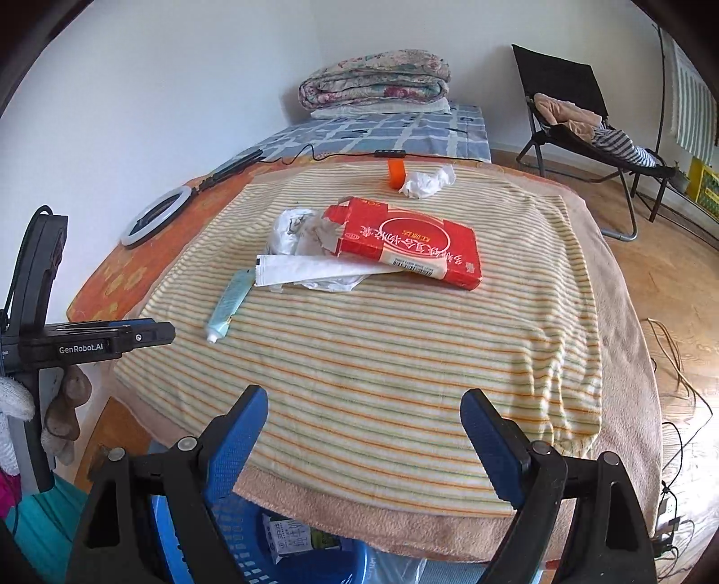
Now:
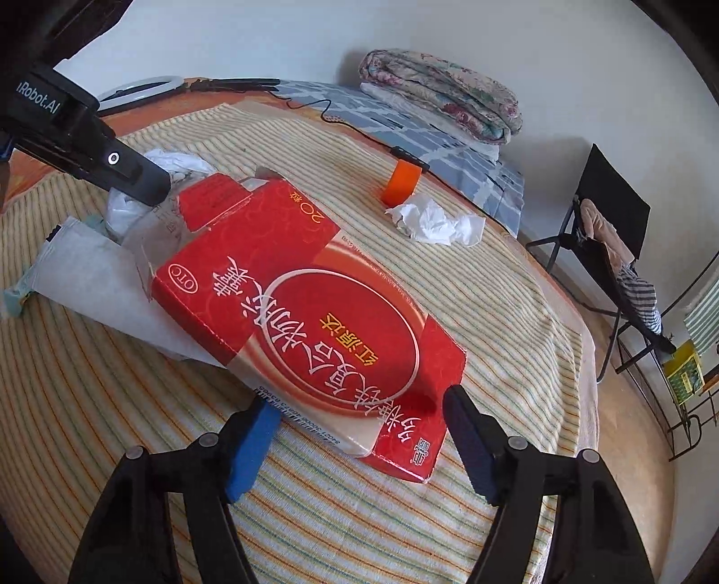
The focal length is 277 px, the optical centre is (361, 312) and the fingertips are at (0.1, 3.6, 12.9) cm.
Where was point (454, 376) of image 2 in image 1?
[470, 237]
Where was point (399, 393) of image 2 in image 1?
[446, 247]
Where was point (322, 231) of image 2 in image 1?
[382, 208]
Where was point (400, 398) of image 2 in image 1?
[448, 249]
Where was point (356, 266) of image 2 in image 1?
[403, 213]
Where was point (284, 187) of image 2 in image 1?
[357, 199]
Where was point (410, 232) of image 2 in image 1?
[417, 195]
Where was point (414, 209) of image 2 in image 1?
[412, 182]
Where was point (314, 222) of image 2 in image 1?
[377, 206]
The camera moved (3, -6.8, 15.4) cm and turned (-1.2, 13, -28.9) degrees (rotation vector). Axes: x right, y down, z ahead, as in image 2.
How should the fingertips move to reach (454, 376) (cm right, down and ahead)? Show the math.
Match in image 1: (470, 237)
Lens distortion: small
Without the rotation = (470, 237) rotated by (1.2, -13, 28.9) degrees = (427, 280)
Shift in y = 280 − 376 = -96 px
Pixels from centre = 280 − 312 = -32 px
Depth = (focal length × move down − pixels from centre × move ahead) ÷ shift = (277 × (-6.8) − (-32) × 15.4) ÷ (-96) = (-1883.6 − (-492.8)) ÷ (-96) = -1390.8 ÷ (-96) = 14.5 cm
Right of the camera ≈ 5.2 cm
Down from the camera ≈ 3.6 cm
Offset = (right, down, depth) − fingertips = (5.2, 3.6, 14.5) − (0.1, 3.6, 12.9) = (5.1, 0.0, 1.6) cm
Between the fingers? no
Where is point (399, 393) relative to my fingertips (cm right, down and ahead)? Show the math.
Match in image 1: (446, 247)
Lens distortion: small
Without the rotation = (446, 247) rotated by (1.2, -13, 28.9) degrees = (404, 276)
Shift in y = 276 − 393 = -117 px
Pixels from centre = 276 − 312 = -36 px
Depth = (focal length × move down − pixels from centre × move ahead) ÷ shift = (277 × (-6.8) − (-36) × 15.4) ÷ (-117) = (-1883.6 − (-554.4)) ÷ (-117) = -1329.2 ÷ (-117) = 11.4 cm
Right of the camera ≈ 1.6 cm
Down from the camera ≈ 3.5 cm
Offset = (right, down, depth) − fingertips = (1.6, 3.5, 11.4) − (0.1, 3.6, 12.9) = (1.5, -0.1, -1.5) cm
Between the fingers? yes
